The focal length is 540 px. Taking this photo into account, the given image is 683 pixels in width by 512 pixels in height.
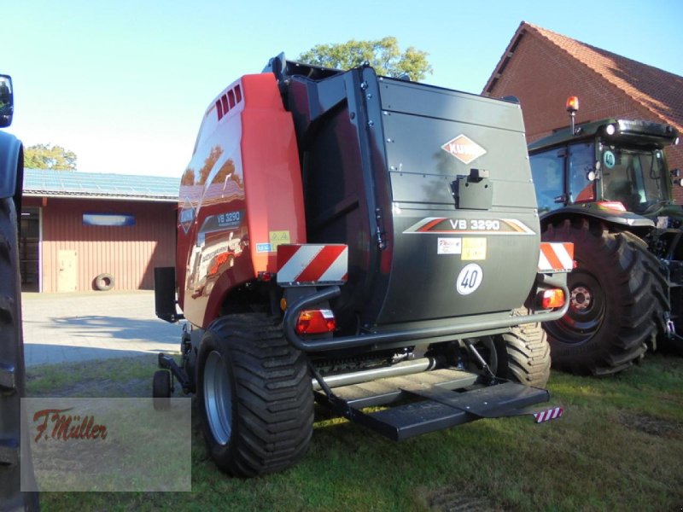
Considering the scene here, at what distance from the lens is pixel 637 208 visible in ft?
20.0

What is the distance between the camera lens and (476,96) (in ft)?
11.3

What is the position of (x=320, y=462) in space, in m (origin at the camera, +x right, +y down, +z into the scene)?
(-0.13, 1.28, 3.33)

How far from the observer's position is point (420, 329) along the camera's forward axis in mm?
3197

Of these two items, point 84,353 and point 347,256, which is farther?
point 84,353

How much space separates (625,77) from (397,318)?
59.0 ft

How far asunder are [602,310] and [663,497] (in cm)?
263

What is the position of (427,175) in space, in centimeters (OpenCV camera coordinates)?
(50, -47, 311)

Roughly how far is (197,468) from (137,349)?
14.4 ft

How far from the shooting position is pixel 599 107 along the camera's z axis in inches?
669

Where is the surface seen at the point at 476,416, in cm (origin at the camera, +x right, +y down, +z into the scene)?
(75, 89, 299)

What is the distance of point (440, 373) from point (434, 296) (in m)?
0.86

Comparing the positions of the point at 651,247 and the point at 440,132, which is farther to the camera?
the point at 651,247

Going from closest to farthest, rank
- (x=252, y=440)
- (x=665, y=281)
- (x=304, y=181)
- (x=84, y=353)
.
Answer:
(x=252, y=440)
(x=304, y=181)
(x=665, y=281)
(x=84, y=353)

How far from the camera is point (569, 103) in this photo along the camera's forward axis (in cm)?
589

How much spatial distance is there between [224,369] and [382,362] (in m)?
1.15

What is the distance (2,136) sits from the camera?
2.04m

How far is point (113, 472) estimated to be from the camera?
324cm

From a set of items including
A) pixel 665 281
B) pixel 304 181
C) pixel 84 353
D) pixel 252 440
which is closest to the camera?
pixel 252 440

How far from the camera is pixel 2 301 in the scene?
1656mm

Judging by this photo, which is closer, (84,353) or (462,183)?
(462,183)

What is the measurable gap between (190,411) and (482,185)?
286 cm

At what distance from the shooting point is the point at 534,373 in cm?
392
